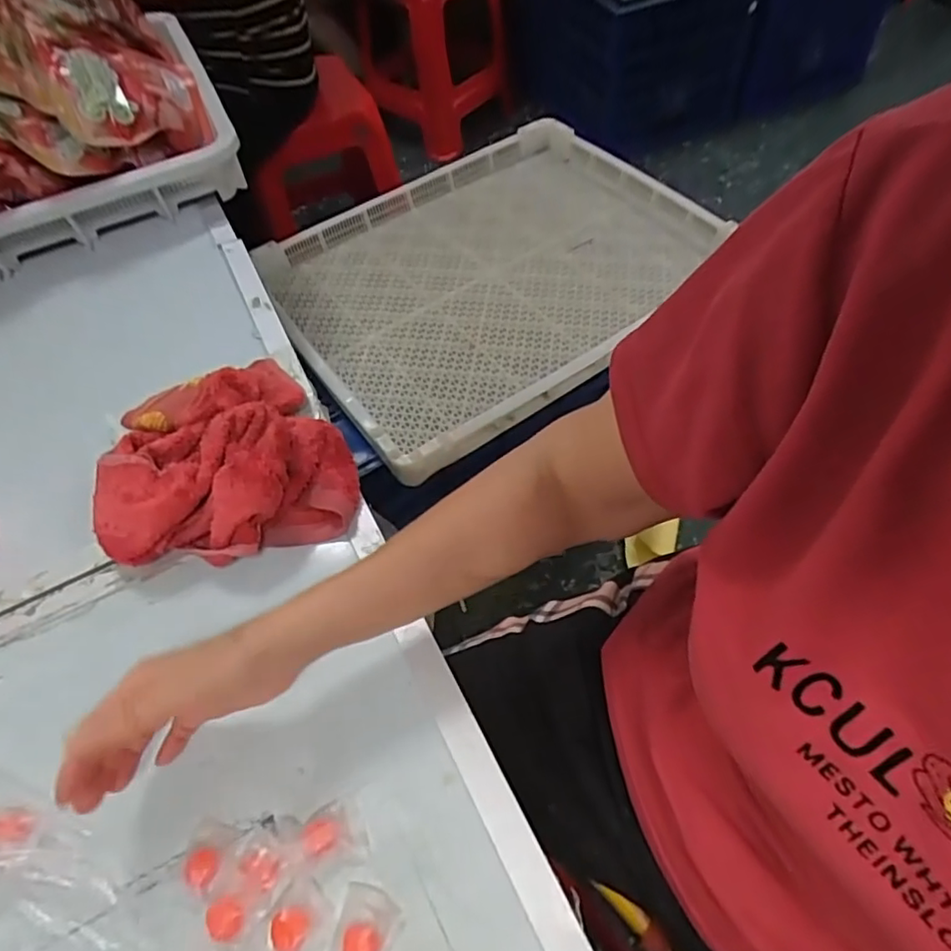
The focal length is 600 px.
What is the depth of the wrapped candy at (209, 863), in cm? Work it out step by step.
Opposite edges: (226, 823), (192, 892)
Physical size ≈ 4.8 cm
Size in the image = √((226 - 192)² + (892 - 823)²) = 77 px
Distance from the camera = focal length · physical size / size in the image = 600 · 4.8 / 77 = 37.4 cm
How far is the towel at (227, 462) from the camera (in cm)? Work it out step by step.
Opposite edges: (95, 474), (358, 474)
Physical size ≈ 21.7 cm
Size in the image = 358 - 95 = 263 px
Distance from the camera = focal length · physical size / size in the image = 600 · 21.7 / 263 = 49.5 cm
